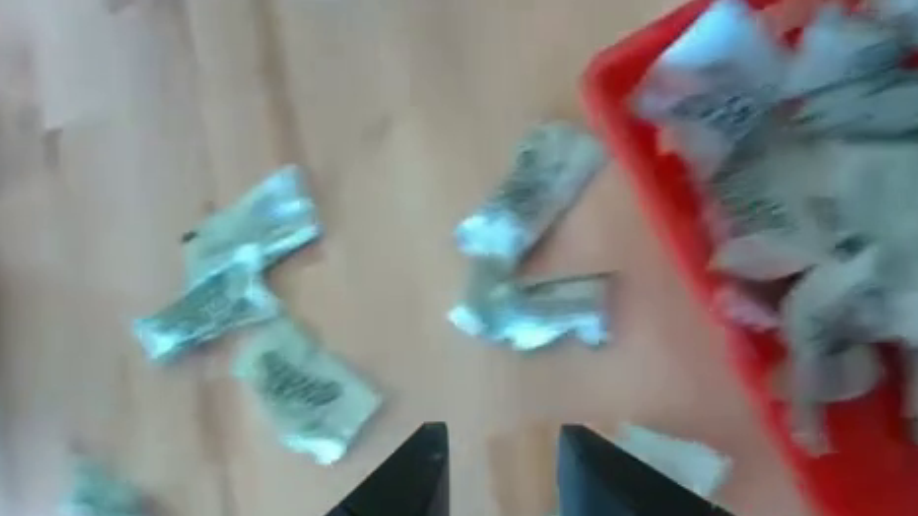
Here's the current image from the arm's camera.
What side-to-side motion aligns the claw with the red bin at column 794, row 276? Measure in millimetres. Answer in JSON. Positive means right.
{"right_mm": 79}
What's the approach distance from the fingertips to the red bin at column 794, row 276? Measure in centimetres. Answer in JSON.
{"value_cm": 6}
